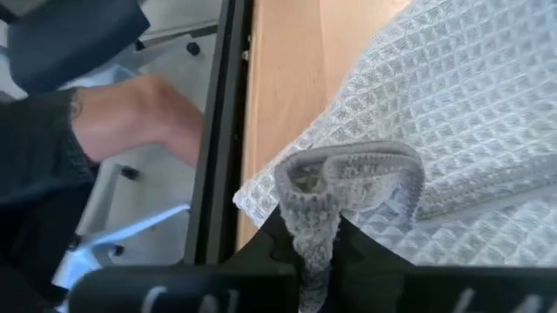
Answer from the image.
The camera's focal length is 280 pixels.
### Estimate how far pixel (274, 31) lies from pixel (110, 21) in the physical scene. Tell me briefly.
Best guess: 973 mm.

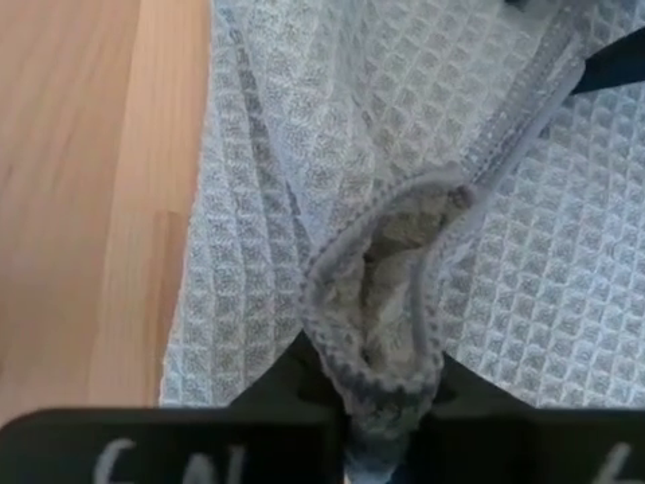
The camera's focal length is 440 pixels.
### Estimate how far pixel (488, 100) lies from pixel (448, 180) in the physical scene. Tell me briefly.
Best guess: 31 mm.

